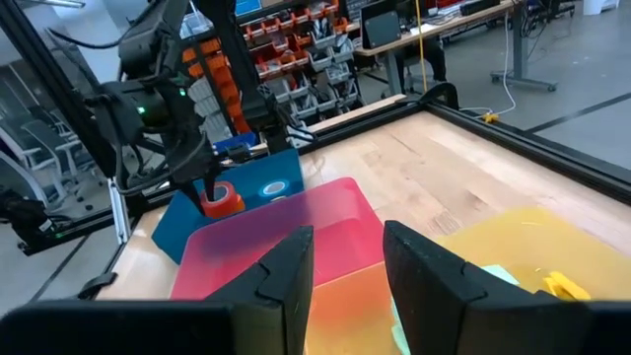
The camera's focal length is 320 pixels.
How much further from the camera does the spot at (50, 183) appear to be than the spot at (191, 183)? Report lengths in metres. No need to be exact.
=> 2.9 m
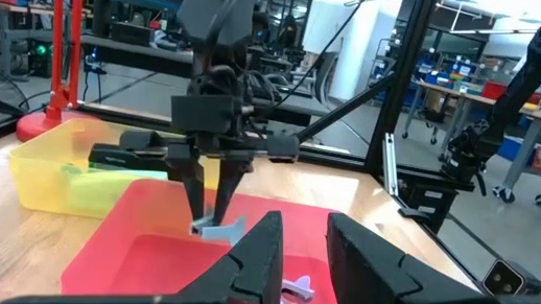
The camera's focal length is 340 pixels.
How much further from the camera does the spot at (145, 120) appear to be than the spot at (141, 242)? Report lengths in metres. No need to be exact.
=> 0.4 m
